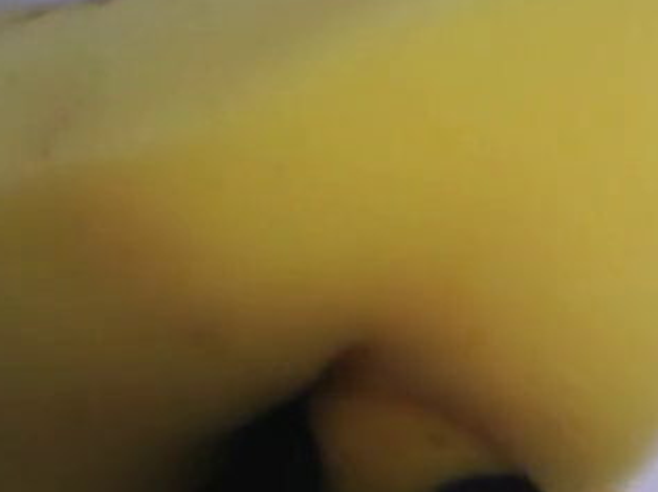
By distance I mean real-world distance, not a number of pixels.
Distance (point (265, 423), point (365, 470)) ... 1.1 centimetres
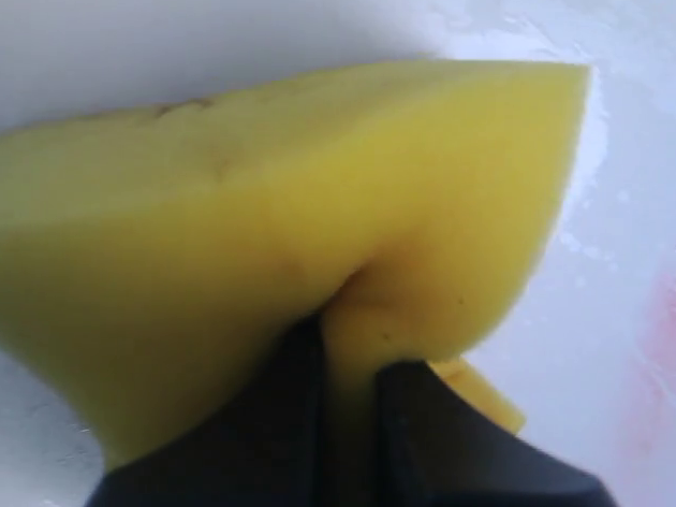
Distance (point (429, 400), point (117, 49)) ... 9.7 centimetres
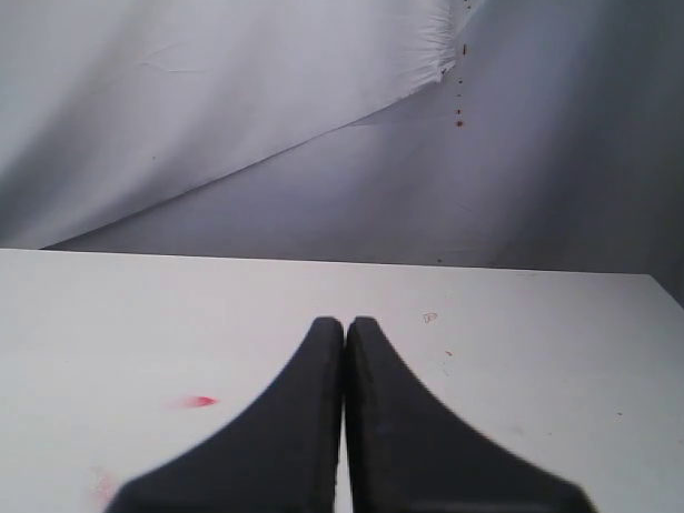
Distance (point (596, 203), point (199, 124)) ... 66.1 centimetres
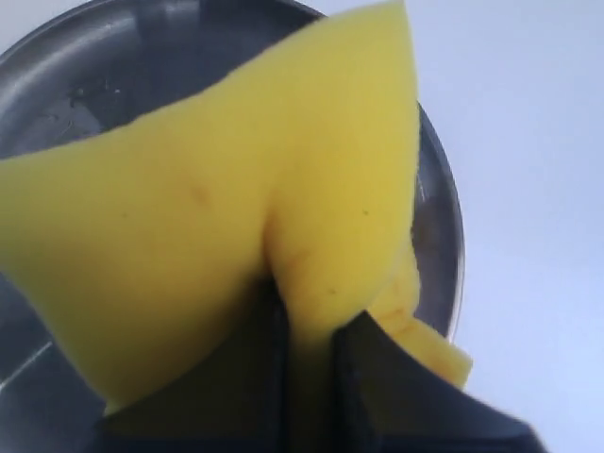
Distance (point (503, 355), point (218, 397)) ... 18.5 centimetres
